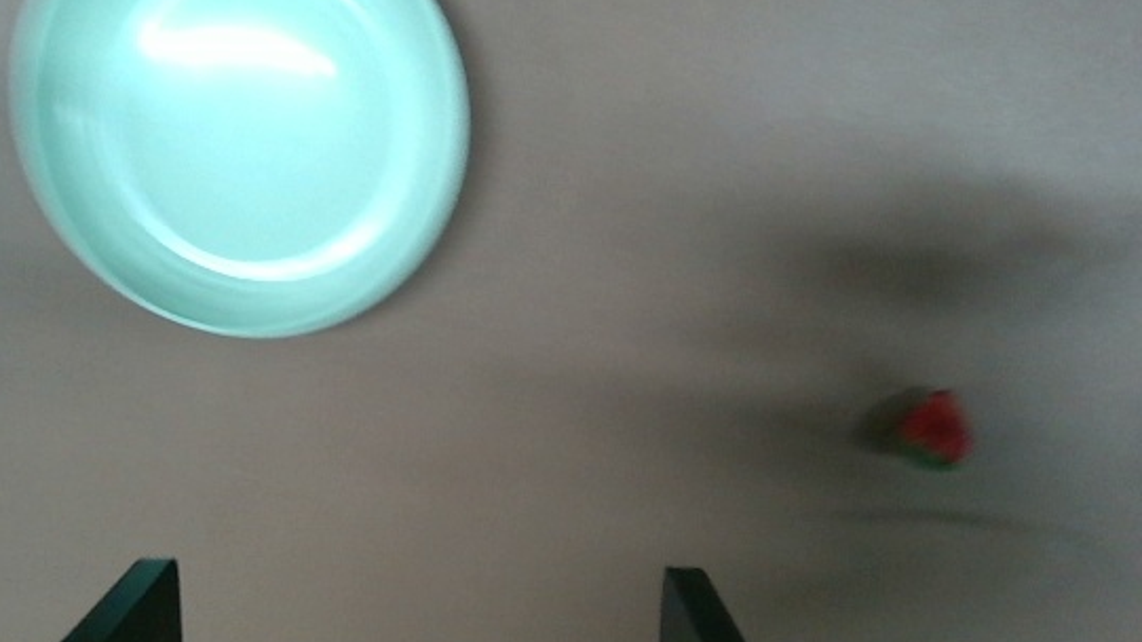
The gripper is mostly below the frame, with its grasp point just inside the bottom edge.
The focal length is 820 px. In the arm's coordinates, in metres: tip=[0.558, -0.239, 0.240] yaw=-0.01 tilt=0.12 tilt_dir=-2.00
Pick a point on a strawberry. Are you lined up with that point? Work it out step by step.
Strawberry: pixel (931, 427)
Going straight down, the gripper lands at: (476, 333)
Error right in the image ≈ 0.218 m
Error up in the image ≈ -0.045 m
Image right, in the arm's axes = (cos(yaw), sin(yaw)) = (cos(-0.01), sin(-0.01)) = (1.000, -0.010)
Image up, in the arm's axes = (-sin(yaw), cos(yaw)) = (0.010, 1.000)
Move = error right × image right + error up × image up = 0.218 × (1.000, -0.010) + (-0.045) × (0.010, 1.000) = (0.218, -0.047) m
New position = tip + move = (0.558, -0.239) + (0.218, -0.047) = (0.776, -0.286) m
Length of the move = √(0.218² + (-0.047)²) = 0.223 m
Lined up (within 0.02 m)? 0.223 ≥ 0.02, so no
